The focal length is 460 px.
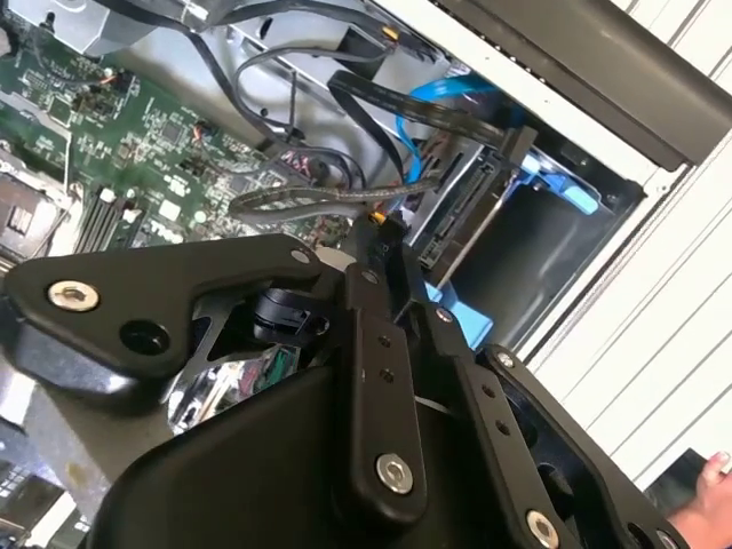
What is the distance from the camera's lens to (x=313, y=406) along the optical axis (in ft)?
0.26

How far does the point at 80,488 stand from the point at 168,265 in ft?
0.13

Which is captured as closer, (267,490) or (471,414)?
(267,490)

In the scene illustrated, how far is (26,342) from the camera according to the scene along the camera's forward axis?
6.3cm

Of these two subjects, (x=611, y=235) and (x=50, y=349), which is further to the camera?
(x=611, y=235)

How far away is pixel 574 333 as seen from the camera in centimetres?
38.6

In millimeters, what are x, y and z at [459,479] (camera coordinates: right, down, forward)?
(17, 36, 79)

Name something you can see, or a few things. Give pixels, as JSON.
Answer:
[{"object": "blue cable", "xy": [440, 95]}, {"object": "flat dark disk wire", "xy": [294, 212]}]

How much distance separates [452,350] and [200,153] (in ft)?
0.91

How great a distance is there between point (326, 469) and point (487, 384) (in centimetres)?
4.4

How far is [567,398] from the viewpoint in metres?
0.41

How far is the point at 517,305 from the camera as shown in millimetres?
236

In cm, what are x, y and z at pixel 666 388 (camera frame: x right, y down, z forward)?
(26.7, 10.3, 39.7)

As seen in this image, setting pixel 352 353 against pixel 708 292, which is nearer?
pixel 352 353

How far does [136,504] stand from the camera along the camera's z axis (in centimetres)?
5.2

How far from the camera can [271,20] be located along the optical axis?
228 millimetres

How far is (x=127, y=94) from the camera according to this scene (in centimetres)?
31.8

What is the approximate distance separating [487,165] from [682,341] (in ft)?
0.99
